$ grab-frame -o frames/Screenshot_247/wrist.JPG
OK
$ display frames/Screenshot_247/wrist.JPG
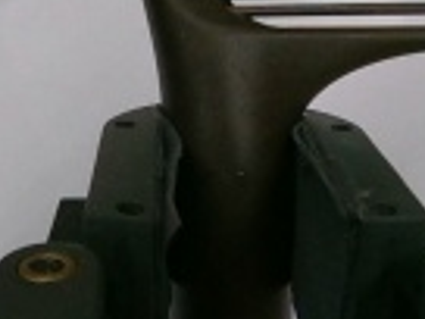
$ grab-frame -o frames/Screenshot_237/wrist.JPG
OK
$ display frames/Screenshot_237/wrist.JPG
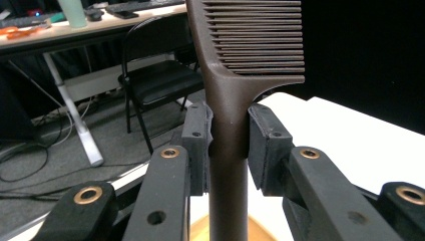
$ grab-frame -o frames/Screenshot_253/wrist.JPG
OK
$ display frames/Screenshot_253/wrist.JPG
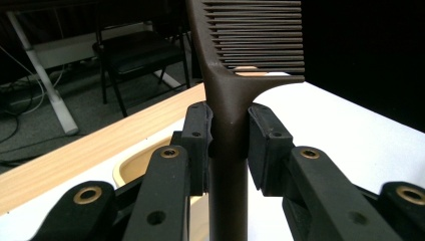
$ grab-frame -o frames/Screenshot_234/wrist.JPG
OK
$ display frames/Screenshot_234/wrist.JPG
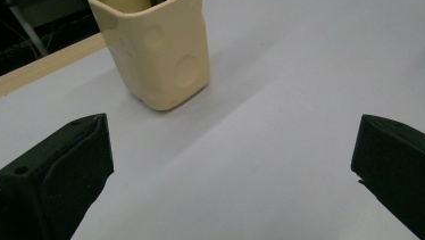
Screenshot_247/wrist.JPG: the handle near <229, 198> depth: 9.8 centimeters
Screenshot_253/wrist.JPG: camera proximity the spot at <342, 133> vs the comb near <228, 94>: the comb near <228, 94>
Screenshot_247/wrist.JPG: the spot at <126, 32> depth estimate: 19.7 centimeters
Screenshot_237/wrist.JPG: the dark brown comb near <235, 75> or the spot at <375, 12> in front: the dark brown comb near <235, 75>
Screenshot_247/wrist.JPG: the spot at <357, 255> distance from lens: 7.7 centimeters
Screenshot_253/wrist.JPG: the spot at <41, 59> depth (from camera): 126.3 centimeters
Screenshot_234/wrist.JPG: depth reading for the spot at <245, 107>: 25.9 centimeters
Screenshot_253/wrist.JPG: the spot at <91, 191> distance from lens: 6.1 centimeters
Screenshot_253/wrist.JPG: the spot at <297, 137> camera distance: 39.8 centimeters
